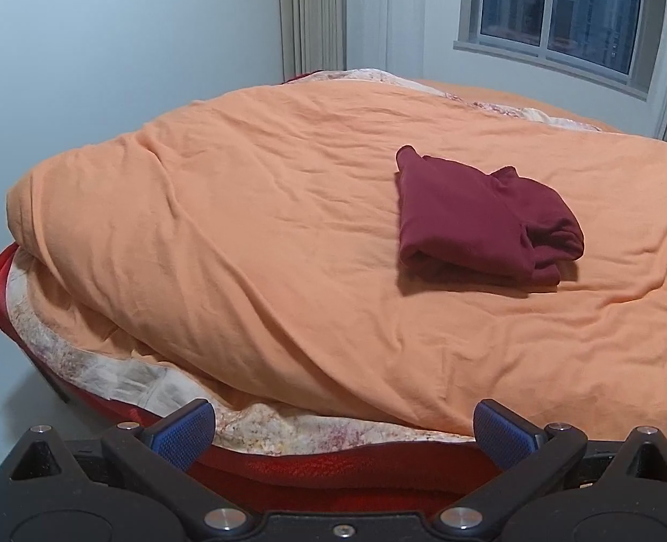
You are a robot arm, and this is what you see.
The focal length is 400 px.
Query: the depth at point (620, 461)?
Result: The range from the camera to point (620, 461) is 6.7 centimetres.
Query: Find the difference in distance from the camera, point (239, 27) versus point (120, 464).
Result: In this image, point (239, 27) is behind point (120, 464) by roughly 221.1 centimetres.
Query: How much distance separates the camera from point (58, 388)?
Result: The range from the camera to point (58, 388) is 102.5 centimetres.
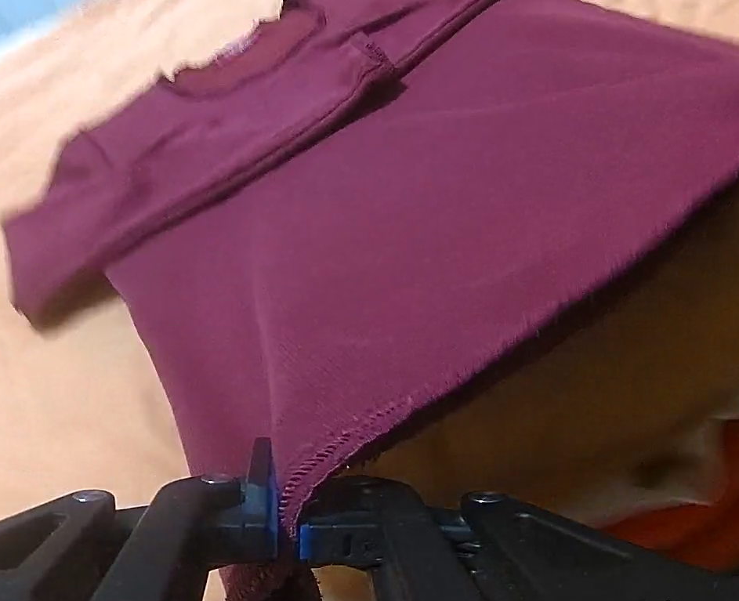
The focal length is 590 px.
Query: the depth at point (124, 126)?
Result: The range from the camera to point (124, 126) is 43.7 centimetres.
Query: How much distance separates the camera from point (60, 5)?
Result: The range from the camera to point (60, 5) is 224.5 centimetres.
